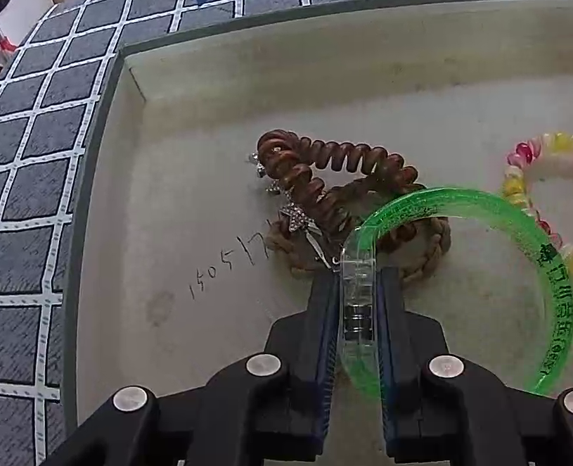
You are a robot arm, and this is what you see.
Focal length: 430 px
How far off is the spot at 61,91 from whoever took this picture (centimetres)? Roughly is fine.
23 centimetres

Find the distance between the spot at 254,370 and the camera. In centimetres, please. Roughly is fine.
8 centimetres

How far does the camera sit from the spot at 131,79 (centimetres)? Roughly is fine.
19 centimetres

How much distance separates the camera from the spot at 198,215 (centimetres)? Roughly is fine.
17 centimetres

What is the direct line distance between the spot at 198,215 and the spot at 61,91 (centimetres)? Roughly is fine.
14 centimetres

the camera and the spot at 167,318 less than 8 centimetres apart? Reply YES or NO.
NO

